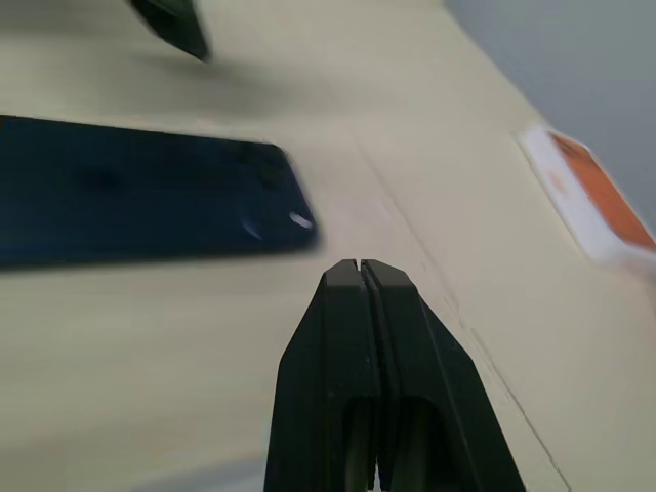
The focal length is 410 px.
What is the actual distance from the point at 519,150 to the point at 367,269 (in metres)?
0.394

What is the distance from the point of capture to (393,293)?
7.5 centimetres

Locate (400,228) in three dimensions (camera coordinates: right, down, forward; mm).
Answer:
(48, -11, 254)

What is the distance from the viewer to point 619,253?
0.367 m

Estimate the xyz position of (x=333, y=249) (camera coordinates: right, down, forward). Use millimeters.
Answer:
(6, 2, 218)

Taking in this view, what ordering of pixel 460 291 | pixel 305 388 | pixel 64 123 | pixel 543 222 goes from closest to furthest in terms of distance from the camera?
pixel 305 388 → pixel 64 123 → pixel 460 291 → pixel 543 222

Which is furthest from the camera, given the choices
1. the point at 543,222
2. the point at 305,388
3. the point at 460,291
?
the point at 543,222

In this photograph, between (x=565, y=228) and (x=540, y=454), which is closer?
(x=540, y=454)

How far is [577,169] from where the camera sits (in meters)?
0.399

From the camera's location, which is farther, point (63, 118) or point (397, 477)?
point (63, 118)

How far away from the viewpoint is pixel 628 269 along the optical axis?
1.169ft

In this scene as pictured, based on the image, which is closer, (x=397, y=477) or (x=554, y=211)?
(x=397, y=477)

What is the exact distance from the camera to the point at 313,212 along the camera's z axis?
9.00 inches

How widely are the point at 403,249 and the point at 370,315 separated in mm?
176

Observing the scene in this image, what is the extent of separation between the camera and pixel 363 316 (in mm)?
70

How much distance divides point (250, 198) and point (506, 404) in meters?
0.167

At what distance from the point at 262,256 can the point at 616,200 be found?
388 millimetres

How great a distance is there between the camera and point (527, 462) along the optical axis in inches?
7.41

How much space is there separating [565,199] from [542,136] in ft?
0.267

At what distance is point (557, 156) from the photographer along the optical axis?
0.402m

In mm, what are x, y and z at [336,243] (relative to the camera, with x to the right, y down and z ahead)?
(7, -1, 222)

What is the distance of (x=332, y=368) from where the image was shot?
61 mm

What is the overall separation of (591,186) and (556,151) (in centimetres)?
4.8
